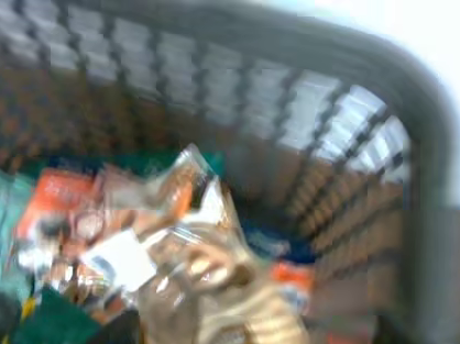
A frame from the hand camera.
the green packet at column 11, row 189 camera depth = 0.38 m
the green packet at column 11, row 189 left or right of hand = Left
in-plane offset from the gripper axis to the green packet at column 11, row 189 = Left: 0.27 m; down: 0.08 m
